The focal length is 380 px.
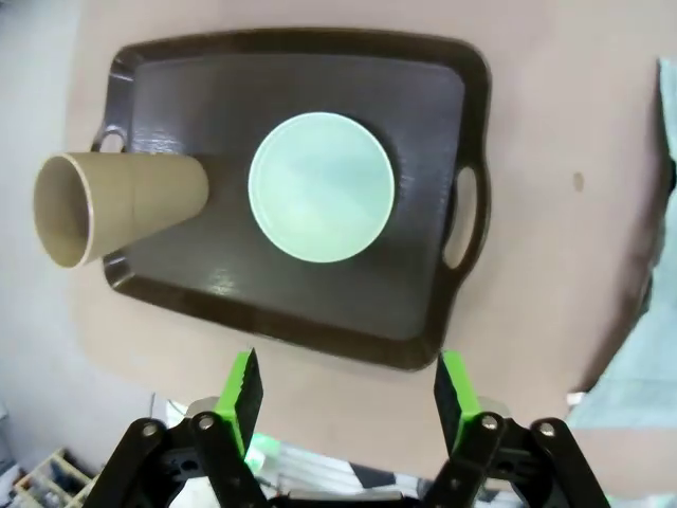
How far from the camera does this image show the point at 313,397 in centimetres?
40.7

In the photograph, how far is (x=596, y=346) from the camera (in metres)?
0.316

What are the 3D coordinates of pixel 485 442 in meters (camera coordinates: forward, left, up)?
(0.091, -0.038, -0.049)

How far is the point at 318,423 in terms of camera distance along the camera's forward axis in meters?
0.416

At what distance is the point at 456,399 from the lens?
115mm

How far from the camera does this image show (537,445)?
91 mm

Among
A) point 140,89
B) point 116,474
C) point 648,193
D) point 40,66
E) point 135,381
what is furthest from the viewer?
point 40,66

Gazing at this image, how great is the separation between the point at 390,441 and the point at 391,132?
1.063ft

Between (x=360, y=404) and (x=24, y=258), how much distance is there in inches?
98.68

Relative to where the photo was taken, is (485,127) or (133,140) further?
(133,140)

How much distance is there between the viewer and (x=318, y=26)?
0.991 ft

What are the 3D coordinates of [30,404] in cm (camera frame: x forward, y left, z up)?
(235.6, 271.1, -123.2)

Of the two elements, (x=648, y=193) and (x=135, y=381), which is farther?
(x=135, y=381)

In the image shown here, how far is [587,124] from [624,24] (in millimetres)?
113

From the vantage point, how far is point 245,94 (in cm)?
33.3

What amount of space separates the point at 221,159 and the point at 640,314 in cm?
42.2

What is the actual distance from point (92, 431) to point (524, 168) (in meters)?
2.934

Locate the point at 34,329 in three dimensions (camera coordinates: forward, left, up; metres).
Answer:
(2.006, 2.128, -0.464)

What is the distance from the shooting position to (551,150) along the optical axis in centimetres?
28.5

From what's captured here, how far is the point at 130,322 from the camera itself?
1.478ft

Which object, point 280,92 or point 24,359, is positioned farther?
point 24,359

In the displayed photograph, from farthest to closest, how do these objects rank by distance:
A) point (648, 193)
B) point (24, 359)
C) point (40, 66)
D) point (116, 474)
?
point (24, 359) → point (40, 66) → point (648, 193) → point (116, 474)

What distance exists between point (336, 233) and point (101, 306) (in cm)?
38.2
